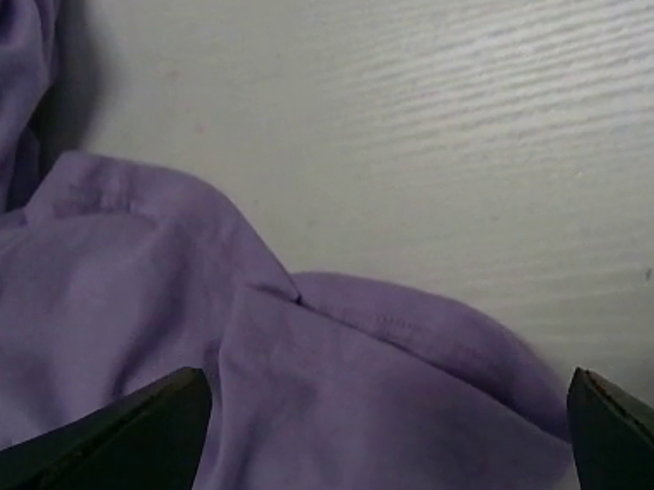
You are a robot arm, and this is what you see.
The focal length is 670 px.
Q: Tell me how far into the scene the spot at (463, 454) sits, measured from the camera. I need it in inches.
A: From the viewpoint of this photo, the spot at (463, 454) is 8.0 in away.
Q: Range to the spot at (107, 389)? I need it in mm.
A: In this image, the depth of the spot at (107, 389) is roughly 240 mm.
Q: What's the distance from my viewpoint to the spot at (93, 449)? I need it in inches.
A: From the lens, the spot at (93, 449) is about 3.9 in away.
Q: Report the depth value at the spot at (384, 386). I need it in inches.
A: The spot at (384, 386) sits 8.9 in from the camera.
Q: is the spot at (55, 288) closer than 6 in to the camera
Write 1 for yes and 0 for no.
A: 0
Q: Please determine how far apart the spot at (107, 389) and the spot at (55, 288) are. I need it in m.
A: The real-world distance between the spot at (107, 389) and the spot at (55, 288) is approximately 0.042 m.
